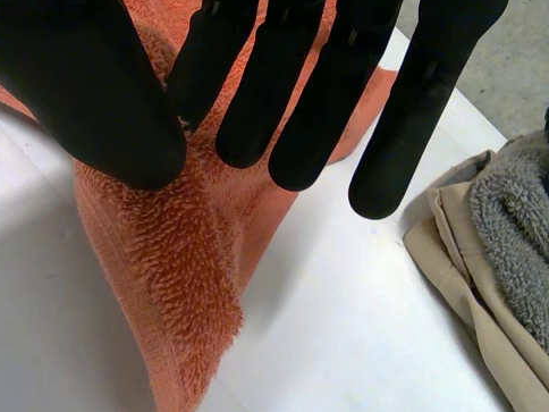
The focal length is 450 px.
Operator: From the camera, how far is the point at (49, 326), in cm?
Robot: 12.7 cm
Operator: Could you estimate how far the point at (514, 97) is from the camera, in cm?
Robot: 56.5 cm
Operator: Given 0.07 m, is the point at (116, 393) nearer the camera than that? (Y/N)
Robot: N
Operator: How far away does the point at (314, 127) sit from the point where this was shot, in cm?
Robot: 12.8 cm
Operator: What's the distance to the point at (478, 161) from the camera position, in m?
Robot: 0.381 m
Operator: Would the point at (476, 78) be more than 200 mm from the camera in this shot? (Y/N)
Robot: Y
